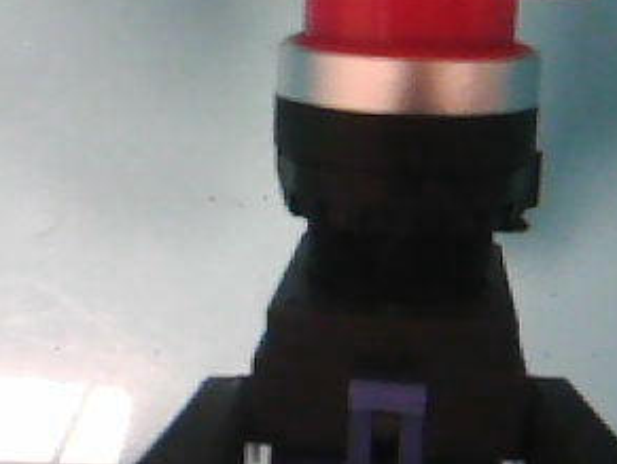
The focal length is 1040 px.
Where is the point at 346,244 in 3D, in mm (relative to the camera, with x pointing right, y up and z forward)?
(4, -1, 105)

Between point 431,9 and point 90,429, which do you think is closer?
point 431,9

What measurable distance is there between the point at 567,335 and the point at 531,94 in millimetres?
99

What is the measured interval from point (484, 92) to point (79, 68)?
0.103 meters

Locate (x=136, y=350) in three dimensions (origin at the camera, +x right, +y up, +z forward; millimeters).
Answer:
(-31, -21, 193)

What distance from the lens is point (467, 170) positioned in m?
0.099

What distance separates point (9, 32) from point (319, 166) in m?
0.098

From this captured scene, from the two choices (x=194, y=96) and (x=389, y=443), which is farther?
(x=194, y=96)

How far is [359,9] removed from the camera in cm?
10.2

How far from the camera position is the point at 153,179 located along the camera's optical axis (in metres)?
0.187

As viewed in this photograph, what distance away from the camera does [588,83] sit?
0.184 m

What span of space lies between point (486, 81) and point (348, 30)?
0.049ft

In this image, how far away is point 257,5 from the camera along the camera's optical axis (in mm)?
181

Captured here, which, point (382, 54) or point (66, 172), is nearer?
point (382, 54)

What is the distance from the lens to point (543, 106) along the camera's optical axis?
18.5 cm

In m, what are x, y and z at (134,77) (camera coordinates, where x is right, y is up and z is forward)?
(-0.030, 0.027, 0.183)

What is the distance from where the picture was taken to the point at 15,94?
0.184 m

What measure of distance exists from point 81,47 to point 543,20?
3.18 inches

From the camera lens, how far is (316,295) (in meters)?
0.105

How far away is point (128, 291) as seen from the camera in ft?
0.624

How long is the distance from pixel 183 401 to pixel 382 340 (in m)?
0.102
